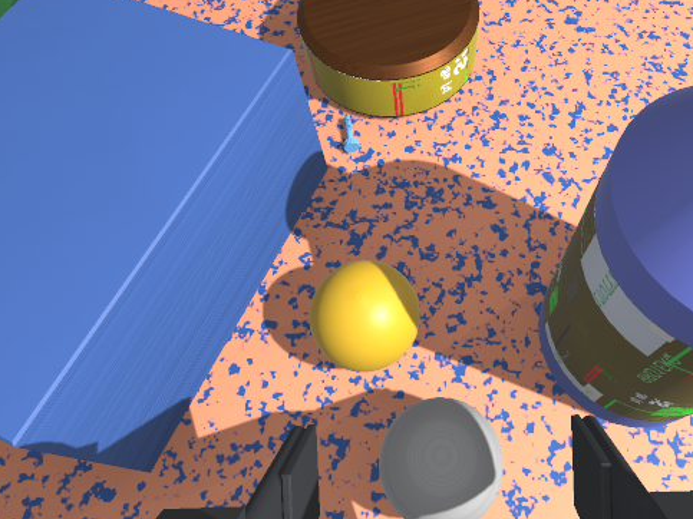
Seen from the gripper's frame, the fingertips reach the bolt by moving 4 cm left, 9 cm up and 12 cm forward.
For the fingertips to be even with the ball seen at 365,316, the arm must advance 4 cm.
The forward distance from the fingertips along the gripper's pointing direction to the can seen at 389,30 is 11 cm.
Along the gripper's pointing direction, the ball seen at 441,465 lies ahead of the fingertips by 2 cm.
